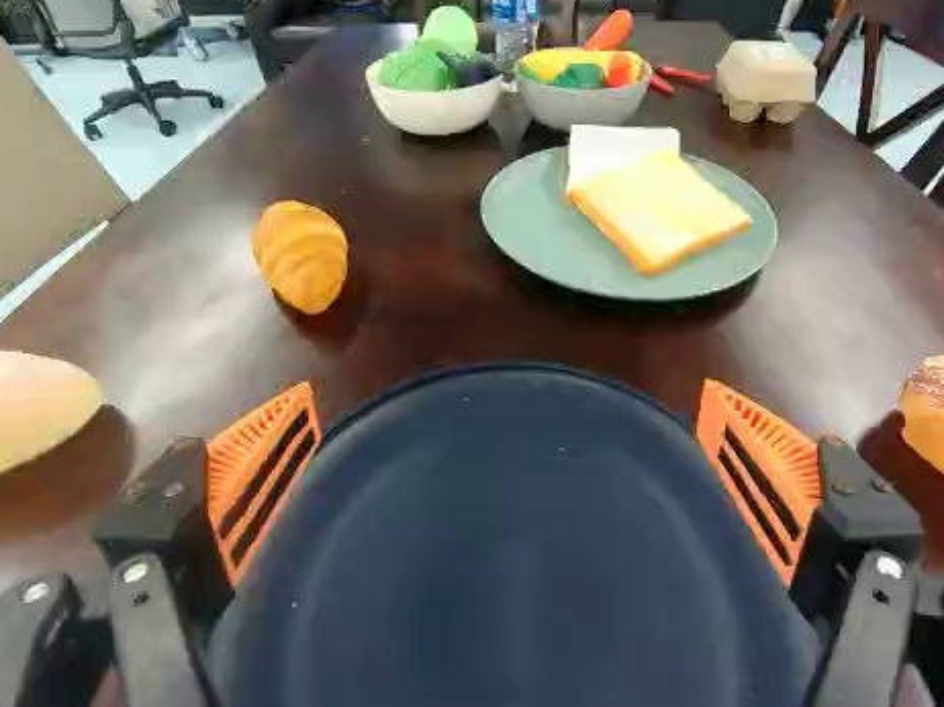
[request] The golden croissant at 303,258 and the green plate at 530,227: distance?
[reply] roughly 18.8 centimetres
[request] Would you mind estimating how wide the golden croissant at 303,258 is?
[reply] roughly 8.2 centimetres
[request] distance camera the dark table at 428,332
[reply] roughly 34.8 centimetres
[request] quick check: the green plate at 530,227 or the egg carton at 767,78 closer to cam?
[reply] the green plate
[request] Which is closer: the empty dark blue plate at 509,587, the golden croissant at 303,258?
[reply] the empty dark blue plate
